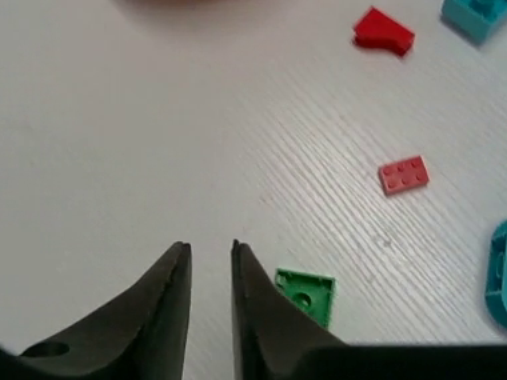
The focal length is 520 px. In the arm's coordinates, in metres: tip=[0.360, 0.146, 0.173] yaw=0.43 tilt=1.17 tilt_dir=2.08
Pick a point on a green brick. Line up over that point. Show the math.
Green brick: pixel (307, 290)
Going straight down, the gripper lands at: (272, 299)
Offset right in the picture ≈ 0.021 m
Offset up in the picture ≈ 0.003 m
Picture right, in the arm's axes = (cos(yaw), sin(yaw)) = (cos(0.43), sin(0.43)) = (0.909, 0.417)
Picture up, in the arm's axes = (-sin(yaw), cos(yaw)) = (-0.417, 0.909)
Move = offset right × picture right + offset up × picture up = 0.021 × (0.909, 0.417) + 0.003 × (-0.417, 0.909) = (0.018, 0.011) m
Goal = tip + move = (0.360, 0.146) + (0.018, 0.011) = (0.378, 0.157) m
Distance to move = √(0.018² + 0.011²) = 0.021 m
Lined up to begin with (within 0.02 m)? 0.021 ≥ 0.02, so no
